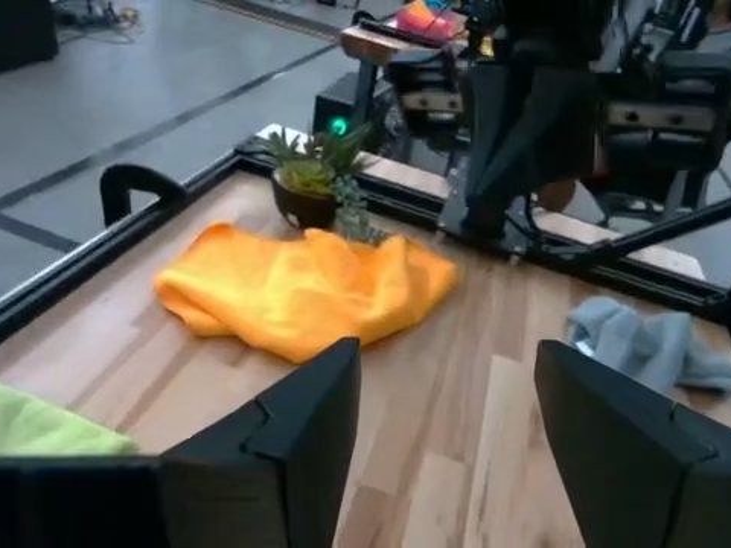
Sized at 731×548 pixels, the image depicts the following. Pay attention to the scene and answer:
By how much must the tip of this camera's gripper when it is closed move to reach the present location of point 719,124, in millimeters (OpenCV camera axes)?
(151, -93, 114)

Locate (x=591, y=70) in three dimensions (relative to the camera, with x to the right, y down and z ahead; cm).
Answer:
(11.2, -10.1, 23.4)

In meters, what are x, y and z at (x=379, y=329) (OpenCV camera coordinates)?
(0.016, 0.056, 0.495)

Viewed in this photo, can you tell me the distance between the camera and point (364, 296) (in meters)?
0.523

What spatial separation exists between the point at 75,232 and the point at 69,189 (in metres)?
0.320

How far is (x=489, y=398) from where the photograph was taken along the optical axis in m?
0.467

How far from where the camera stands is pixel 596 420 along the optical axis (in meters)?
0.075

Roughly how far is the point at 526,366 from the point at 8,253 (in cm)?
191.9

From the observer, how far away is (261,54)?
160.74 inches

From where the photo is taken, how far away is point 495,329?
0.548 meters

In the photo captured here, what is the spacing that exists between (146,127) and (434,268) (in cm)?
261.8

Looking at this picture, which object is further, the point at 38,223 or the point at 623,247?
the point at 38,223

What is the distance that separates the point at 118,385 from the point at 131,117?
2.779 m

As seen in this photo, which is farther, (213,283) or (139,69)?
(139,69)

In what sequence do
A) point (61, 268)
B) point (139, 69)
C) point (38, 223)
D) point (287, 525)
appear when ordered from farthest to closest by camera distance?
point (139, 69) → point (38, 223) → point (61, 268) → point (287, 525)

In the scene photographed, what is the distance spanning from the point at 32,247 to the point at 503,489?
1.966 meters

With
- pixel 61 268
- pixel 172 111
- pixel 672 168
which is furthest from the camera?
pixel 172 111

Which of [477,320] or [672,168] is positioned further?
[477,320]

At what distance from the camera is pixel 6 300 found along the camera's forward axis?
0.458 m

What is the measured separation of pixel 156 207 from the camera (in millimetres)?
605

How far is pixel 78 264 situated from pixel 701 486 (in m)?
0.557

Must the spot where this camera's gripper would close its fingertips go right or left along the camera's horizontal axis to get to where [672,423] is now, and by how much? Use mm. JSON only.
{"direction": "right", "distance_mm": 22}

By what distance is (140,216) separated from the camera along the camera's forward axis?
58.5 centimetres

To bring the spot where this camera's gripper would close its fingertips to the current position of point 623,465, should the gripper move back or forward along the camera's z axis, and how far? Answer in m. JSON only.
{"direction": "back", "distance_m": 0.040}

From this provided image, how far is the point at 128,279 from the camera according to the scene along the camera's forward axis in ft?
1.707

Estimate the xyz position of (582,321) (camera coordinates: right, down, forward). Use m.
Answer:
(0.250, 0.055, 0.545)

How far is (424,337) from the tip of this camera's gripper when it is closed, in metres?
0.416
